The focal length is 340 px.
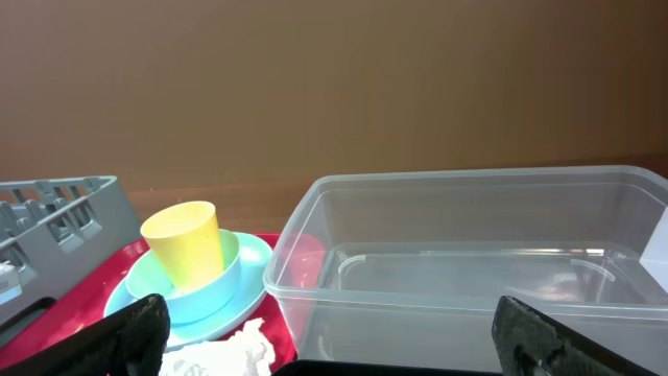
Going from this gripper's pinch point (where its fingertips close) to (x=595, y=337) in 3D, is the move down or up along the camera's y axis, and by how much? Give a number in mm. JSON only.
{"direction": "down", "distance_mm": 54}

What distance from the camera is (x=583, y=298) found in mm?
306

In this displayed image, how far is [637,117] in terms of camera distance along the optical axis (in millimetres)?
519

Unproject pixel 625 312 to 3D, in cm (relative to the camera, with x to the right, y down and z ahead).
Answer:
(16.0, 6.8, 18.2)

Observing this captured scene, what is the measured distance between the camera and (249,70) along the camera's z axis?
566 millimetres

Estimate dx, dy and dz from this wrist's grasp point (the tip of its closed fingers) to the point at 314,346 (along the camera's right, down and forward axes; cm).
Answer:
(-1.3, 9.3, 17.6)

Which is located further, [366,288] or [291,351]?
[366,288]

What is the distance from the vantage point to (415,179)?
1.164 ft

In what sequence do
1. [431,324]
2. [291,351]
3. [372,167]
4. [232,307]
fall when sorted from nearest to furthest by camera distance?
[431,324] < [291,351] < [232,307] < [372,167]

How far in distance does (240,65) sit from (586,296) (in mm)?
553

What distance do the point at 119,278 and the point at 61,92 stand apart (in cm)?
43.1

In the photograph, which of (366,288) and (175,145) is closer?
(366,288)

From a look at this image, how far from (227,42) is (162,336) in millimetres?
550

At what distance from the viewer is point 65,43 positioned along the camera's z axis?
0.59 metres

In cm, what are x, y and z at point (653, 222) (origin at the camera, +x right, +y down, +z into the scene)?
(27.5, 3.1, 28.6)

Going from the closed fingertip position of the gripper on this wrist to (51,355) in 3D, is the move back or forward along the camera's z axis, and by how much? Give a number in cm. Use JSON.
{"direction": "back", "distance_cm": 3.4}

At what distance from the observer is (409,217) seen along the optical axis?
378mm

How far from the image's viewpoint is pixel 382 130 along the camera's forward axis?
583mm

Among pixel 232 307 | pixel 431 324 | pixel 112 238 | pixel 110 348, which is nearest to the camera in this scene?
pixel 110 348

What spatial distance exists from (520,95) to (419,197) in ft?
0.99

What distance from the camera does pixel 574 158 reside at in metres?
0.56

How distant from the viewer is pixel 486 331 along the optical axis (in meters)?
0.22

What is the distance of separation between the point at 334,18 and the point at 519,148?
0.37 meters

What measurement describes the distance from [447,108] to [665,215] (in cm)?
32.6

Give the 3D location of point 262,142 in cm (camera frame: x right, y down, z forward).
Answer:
(-12.6, -8.2, 62.4)

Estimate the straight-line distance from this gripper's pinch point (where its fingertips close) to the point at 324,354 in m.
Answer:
0.21

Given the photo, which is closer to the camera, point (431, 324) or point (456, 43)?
point (431, 324)
